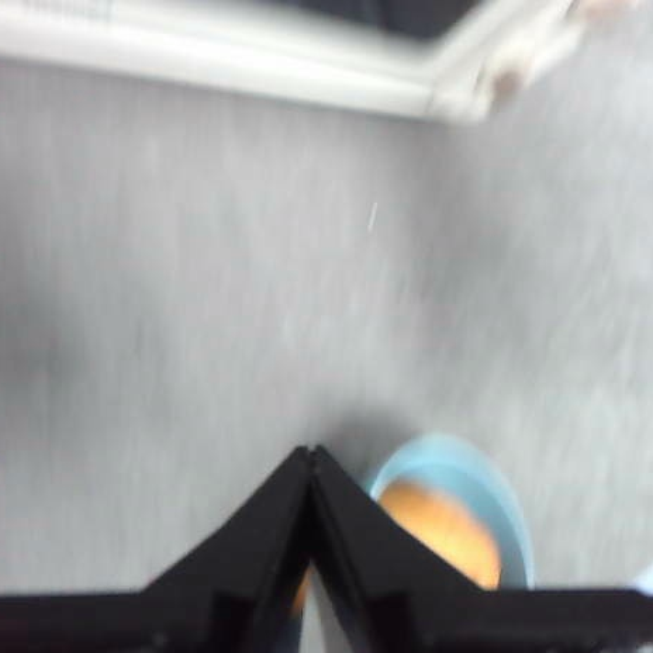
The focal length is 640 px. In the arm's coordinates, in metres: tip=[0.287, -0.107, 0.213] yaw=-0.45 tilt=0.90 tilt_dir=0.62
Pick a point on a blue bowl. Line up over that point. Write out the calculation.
Blue bowl: at (441, 463)
Going straight down, the gripper lands at: (75, 562)
Gap right in the image: about 0.178 m
Gap up in the image: about 0.053 m
Image right, in the arm's axes = (cos(yaw), sin(yaw)) = (cos(-0.45), sin(-0.45)) = (0.900, -0.435)
Image up, in the arm's axes = (-sin(yaw), cos(yaw)) = (0.435, 0.900)
Move = gap right * image right + gap up * image up = 0.178 * (0.900, -0.435) + 0.053 * (0.435, 0.900) = (0.183, -0.030) m
New position = tip + move = (0.287, -0.107) + (0.183, -0.030) = (0.470, -0.137) m
Length of the move = sqrt(0.183^2 + (-0.030)^2) = 0.185 m
Lined up already (within 0.02 m)? 0.185 >= 0.02, so no
